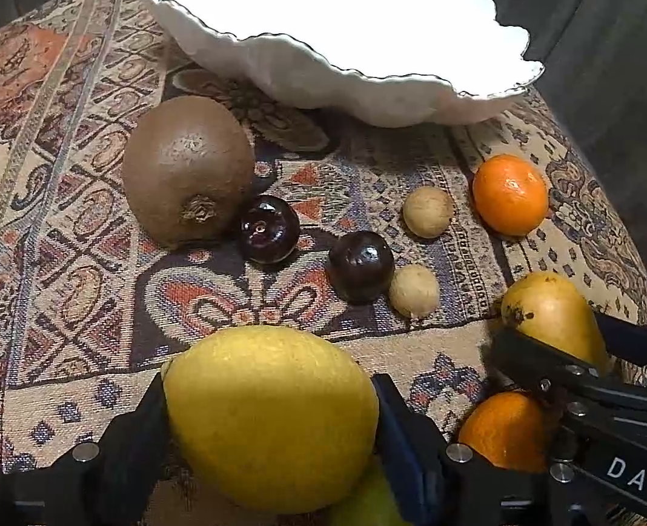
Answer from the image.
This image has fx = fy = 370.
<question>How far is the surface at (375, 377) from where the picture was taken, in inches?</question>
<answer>4.2 inches.</answer>
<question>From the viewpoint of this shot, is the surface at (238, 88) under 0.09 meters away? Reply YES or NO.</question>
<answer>NO.</answer>
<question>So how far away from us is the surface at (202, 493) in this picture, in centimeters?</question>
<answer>10.6 centimeters.</answer>
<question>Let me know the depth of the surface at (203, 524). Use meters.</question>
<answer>0.101 meters.</answer>
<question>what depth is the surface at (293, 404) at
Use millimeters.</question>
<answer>83 millimeters.</answer>
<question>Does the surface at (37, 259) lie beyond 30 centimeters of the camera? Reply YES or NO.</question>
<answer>NO.</answer>
